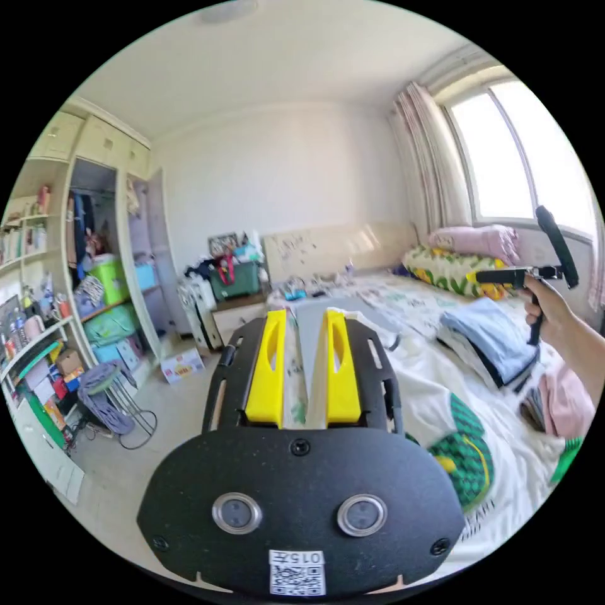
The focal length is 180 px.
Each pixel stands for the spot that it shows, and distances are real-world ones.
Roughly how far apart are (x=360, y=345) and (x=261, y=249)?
1809mm

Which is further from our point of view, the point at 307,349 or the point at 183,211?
the point at 183,211

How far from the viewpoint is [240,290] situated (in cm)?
153.0

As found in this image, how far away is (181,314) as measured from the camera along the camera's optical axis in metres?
1.77

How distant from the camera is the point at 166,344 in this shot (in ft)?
5.10

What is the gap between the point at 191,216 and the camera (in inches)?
58.19

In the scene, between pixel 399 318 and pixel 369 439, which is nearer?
pixel 369 439

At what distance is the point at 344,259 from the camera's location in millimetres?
1824

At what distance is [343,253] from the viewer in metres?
1.81

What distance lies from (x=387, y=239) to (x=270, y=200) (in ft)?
4.52

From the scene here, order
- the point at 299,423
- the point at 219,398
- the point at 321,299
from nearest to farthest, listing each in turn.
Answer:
the point at 219,398
the point at 299,423
the point at 321,299

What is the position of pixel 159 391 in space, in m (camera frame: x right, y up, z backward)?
(-1.188, -0.680, -1.058)

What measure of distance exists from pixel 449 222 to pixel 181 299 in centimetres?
256.0

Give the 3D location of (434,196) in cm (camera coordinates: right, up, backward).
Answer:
(132.7, 113.9, -130.0)

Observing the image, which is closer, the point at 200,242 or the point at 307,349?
the point at 307,349

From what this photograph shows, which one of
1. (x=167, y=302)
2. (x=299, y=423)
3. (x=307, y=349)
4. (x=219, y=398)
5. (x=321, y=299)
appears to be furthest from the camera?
(x=167, y=302)

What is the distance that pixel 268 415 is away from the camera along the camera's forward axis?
6.0 centimetres

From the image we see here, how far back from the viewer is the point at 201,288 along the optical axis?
132.5 centimetres

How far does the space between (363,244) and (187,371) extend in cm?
214.2

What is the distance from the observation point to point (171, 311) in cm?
174.0

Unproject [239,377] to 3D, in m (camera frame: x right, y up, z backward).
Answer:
(-0.030, -0.031, -0.073)

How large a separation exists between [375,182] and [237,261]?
5.820ft

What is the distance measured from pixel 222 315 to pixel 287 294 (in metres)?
0.56
